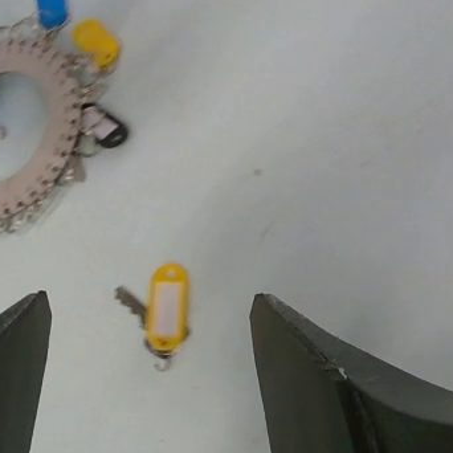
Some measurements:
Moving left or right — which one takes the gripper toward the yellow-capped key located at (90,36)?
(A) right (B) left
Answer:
(B) left
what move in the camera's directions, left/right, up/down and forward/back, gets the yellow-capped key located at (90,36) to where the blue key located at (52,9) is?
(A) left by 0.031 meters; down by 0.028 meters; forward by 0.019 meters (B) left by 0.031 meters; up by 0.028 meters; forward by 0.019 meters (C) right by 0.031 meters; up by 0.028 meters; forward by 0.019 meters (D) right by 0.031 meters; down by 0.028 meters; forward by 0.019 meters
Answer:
(B) left by 0.031 meters; up by 0.028 meters; forward by 0.019 meters
